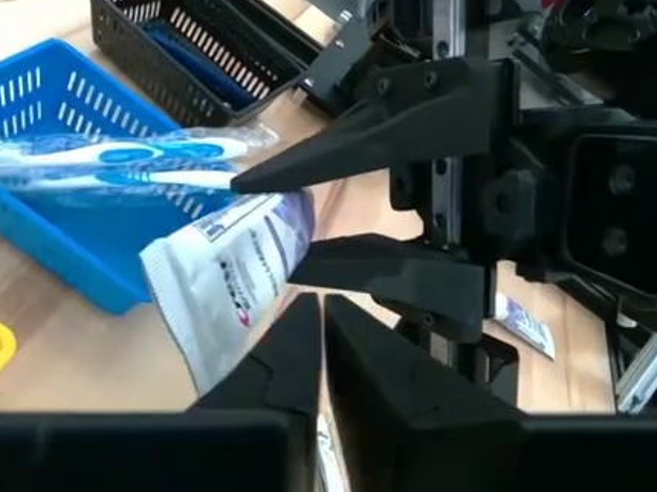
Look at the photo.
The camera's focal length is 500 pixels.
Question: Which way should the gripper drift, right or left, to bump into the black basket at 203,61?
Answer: Left

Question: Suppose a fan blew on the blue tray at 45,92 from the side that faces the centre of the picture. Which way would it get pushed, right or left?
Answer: Left

